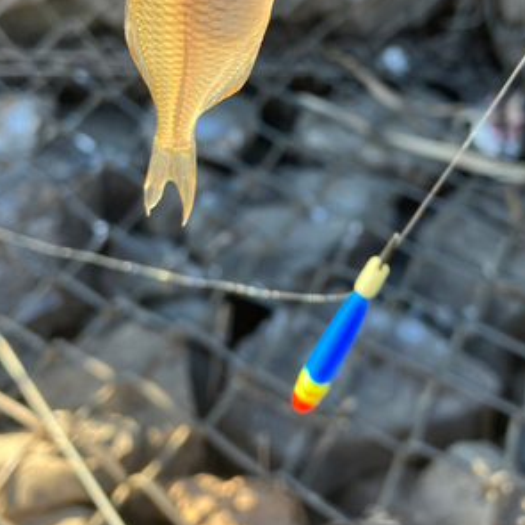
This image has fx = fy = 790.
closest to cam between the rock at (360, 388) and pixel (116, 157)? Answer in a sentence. From the camera's viewpoint, the closer of the rock at (360, 388) and pixel (116, 157) is the rock at (360, 388).
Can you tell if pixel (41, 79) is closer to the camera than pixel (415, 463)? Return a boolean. False
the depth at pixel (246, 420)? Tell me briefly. Looking through the camera, pixel (246, 420) is about 15.8 inches away.
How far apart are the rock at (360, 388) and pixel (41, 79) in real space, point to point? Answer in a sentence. The distance from the rock at (360, 388) to pixel (41, 79) is 12.9 inches.
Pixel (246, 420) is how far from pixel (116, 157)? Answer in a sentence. The segment joining pixel (116, 157) and pixel (246, 420) has a length of 8.5 inches.
